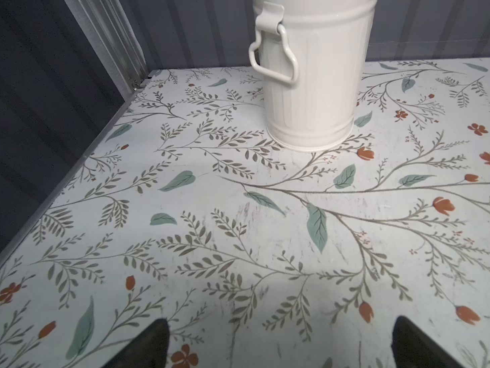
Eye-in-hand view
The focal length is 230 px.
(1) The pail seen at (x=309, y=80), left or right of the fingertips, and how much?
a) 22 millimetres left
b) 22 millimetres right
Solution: b
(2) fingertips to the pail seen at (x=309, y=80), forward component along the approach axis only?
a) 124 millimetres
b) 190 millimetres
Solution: a
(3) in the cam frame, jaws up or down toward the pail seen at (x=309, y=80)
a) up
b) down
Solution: a
